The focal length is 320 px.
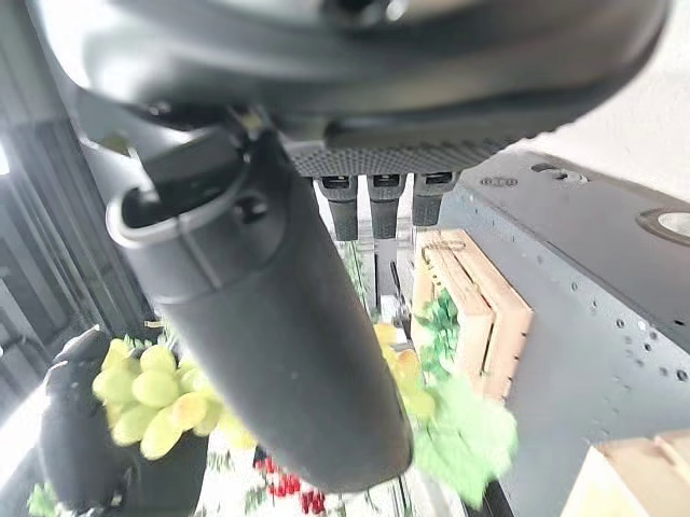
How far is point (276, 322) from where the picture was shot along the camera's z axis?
0.198 ft

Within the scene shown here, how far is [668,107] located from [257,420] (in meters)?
1.01

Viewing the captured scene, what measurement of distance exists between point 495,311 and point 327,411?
2.088 feet

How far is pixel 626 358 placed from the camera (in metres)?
0.42

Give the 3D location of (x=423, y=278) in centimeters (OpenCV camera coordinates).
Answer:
(23.5, 3.0, 95.5)

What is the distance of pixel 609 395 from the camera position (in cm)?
45.7

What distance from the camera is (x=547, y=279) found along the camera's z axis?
56.5cm

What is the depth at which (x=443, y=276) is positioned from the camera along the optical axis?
2.485 ft

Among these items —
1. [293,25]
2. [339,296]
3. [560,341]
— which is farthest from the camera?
[560,341]

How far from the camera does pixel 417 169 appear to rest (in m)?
0.08

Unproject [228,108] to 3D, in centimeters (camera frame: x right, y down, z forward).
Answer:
(-1.8, -2.5, 5.1)

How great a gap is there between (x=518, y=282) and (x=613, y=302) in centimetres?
21.6

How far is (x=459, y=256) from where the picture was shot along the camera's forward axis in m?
0.83

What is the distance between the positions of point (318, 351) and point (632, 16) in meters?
0.07

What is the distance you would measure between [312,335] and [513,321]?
65.3 centimetres

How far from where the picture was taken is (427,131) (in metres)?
0.06

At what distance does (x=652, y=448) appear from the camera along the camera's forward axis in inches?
12.64

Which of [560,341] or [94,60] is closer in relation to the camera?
[94,60]

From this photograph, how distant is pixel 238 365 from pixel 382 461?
5.5cm

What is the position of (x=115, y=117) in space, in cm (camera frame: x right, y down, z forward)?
(-3.5, -2.3, 5.0)

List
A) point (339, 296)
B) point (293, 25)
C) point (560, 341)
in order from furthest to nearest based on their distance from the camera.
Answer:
point (560, 341)
point (339, 296)
point (293, 25)

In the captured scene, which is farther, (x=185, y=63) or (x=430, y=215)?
(x=430, y=215)

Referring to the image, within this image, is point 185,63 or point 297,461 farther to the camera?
point 297,461
